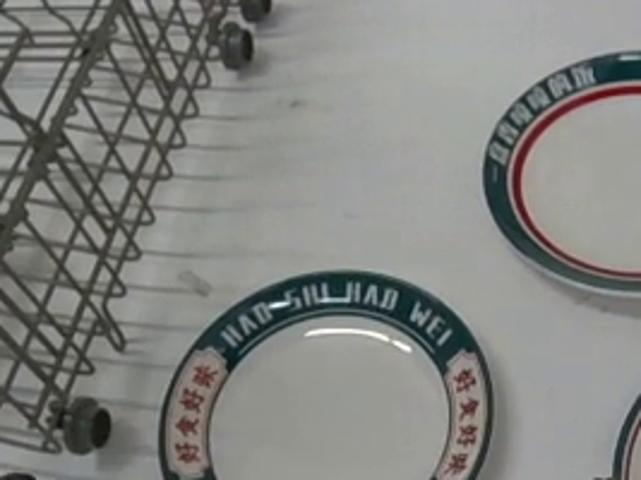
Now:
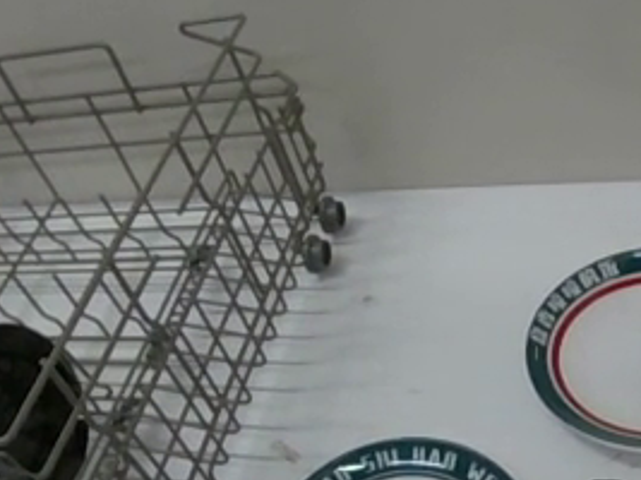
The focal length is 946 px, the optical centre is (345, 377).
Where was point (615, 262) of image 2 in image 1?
[592, 68]
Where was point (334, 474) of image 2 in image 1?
[253, 311]
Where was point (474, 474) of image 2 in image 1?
[418, 315]
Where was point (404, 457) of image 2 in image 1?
[336, 294]
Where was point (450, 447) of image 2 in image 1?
[390, 283]
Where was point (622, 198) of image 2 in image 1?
out of view
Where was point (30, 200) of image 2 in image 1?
out of view
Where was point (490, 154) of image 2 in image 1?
out of view
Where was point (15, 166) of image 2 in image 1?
out of view
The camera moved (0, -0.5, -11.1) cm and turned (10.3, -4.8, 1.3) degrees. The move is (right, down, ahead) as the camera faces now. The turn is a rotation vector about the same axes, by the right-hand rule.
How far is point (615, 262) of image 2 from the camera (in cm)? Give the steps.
Match in image 1: (592, 68)
Lens distortion: small
With the camera's turn undone = (592, 68) rotated by (-10.3, 4.8, -1.3) degrees = (661, 236)
Parallax in x = 661 - 615 = 46 px
Pixels from centre = 661 - 345 = 316 px
Depth = (focal length * move right - pixels from centre * move ahead) / parallax = (946 * 0 - 316 * (-11.1)) / 46 = (0 - (-3507.6)) / 46 = 3507.6 / 46 = 76.3 cm
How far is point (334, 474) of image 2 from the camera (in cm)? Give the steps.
Match in image 1: (253, 311)
Lens distortion: small
With the camera's turn undone = (253, 311) rotated by (-10.3, 4.8, -1.3) degrees = (333, 483)
Parallax in y = 483 - 474 = 9 px, too small to triangulate
Estimated depth ≈ 71.0 cm
